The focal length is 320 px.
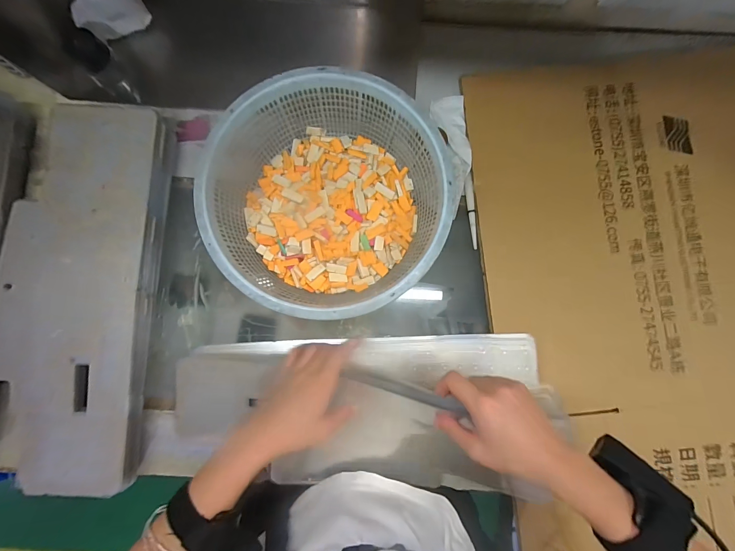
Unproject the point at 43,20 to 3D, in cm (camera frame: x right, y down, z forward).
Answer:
(-43.0, -33.8, 42.5)

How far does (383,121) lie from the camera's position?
37.9cm

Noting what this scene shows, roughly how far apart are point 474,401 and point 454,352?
5.19 inches

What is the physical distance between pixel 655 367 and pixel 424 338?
0.923 ft

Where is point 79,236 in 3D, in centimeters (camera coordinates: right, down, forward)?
(-32.8, -4.4, 36.4)

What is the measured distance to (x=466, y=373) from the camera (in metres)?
0.398

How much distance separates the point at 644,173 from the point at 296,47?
642 millimetres

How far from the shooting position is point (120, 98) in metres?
0.457

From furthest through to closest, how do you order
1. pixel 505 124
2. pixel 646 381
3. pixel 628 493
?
pixel 505 124, pixel 646 381, pixel 628 493

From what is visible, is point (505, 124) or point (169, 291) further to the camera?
point (505, 124)

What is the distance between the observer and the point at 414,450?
1.218ft

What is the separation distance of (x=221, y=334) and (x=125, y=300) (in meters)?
0.292

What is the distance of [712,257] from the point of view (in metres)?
0.505

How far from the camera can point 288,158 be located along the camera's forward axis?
41.2 centimetres

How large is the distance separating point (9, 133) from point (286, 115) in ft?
1.091

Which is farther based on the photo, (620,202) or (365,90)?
(620,202)

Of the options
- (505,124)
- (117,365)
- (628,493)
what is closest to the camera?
(628,493)

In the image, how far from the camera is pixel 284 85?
344mm

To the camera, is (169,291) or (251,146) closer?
(251,146)

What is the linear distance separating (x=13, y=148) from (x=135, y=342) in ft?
0.947

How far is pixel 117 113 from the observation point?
0.374 meters

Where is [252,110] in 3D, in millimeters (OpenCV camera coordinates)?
(-125, -178, 345)

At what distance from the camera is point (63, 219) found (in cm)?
36.6
